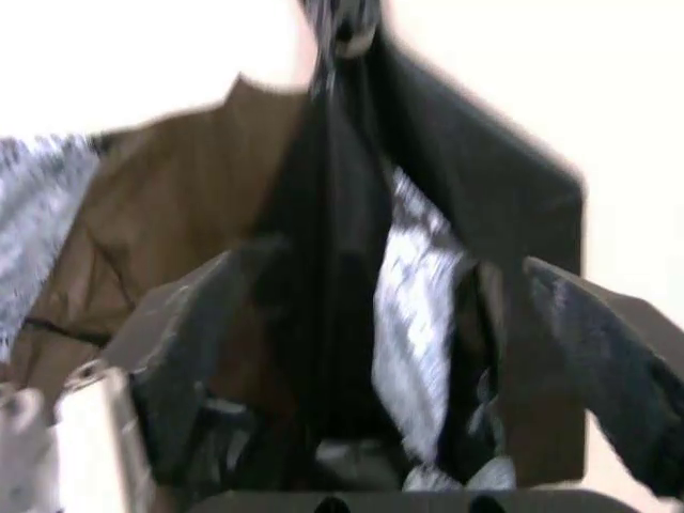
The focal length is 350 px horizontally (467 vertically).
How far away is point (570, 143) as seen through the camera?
10.52 inches

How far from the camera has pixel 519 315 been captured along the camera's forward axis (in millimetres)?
275

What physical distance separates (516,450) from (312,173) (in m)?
0.264

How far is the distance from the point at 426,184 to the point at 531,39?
108 mm

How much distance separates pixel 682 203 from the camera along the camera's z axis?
0.267 m

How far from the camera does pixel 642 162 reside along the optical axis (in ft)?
0.862

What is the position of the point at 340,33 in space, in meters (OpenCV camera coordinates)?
(0.001, -0.117, 0.238)

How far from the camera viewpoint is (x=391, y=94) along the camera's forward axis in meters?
0.249

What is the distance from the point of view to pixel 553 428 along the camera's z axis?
0.310 metres

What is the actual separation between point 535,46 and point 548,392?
0.689 feet

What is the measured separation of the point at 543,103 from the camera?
0.262m

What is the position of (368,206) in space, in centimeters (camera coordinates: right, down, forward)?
(2.2, -3.0, 26.1)

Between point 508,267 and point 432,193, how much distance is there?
7.5cm

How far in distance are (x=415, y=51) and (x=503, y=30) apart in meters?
0.064

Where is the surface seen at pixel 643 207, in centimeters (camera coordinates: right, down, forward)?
(24.4, -3.2, 27.4)

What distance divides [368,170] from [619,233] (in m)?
0.215

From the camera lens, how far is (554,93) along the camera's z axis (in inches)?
10.18

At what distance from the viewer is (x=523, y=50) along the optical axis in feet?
0.830
